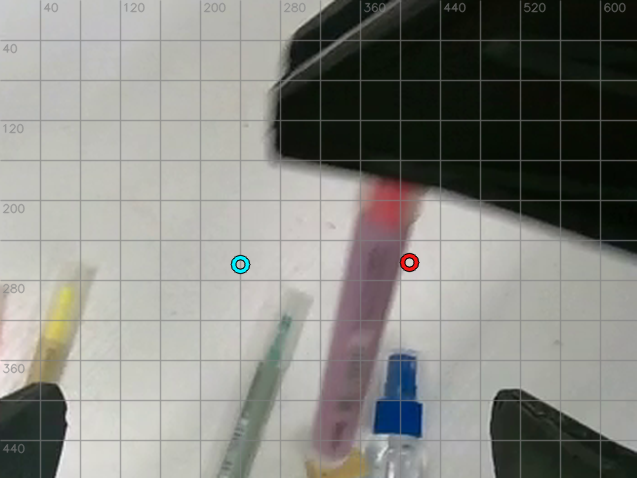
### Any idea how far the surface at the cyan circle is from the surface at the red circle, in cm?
Roughly 8.6 cm in a straight line.

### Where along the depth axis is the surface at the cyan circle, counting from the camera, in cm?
About 35.1 cm.

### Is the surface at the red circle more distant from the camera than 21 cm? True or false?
True

